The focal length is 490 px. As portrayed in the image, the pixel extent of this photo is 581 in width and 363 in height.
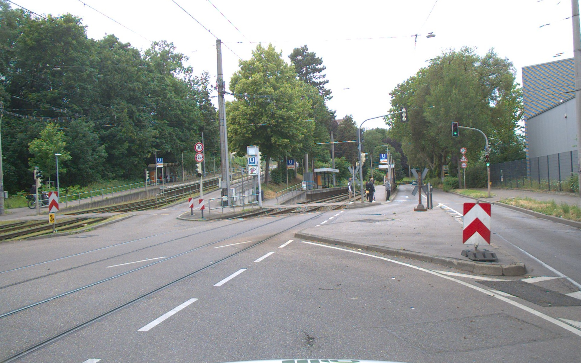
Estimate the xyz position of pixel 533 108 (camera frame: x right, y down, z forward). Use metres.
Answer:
(25.88, -7.27, 52.97)

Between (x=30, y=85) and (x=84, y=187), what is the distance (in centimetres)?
1556

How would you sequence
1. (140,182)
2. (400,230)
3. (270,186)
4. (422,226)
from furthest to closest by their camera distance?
(140,182) > (270,186) > (422,226) > (400,230)

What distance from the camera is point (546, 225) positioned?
16.7 metres

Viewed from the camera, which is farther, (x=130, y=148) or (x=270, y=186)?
(x=130, y=148)

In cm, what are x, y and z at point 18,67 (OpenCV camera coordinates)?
(-2946, -1123, 5193)

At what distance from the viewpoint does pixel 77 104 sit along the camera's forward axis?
184 ft

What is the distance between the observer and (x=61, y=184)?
50344mm

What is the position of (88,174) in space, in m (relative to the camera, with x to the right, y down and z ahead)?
(-22.01, -0.37, 51.92)

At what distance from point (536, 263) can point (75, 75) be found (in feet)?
184

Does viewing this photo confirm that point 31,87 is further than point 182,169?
No

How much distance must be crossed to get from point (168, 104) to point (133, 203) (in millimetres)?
25795

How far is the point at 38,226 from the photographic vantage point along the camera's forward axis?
2708 centimetres

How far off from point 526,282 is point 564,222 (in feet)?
38.5

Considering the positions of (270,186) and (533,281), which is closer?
(533,281)

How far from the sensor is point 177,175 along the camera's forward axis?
239ft

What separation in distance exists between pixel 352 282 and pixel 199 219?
57.8 feet

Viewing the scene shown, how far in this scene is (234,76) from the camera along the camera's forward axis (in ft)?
167

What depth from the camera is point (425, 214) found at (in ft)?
68.0

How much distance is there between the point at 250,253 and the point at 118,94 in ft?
179

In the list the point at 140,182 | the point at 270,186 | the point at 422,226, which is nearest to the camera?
the point at 422,226

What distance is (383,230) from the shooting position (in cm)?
1441

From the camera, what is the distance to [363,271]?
8378 millimetres
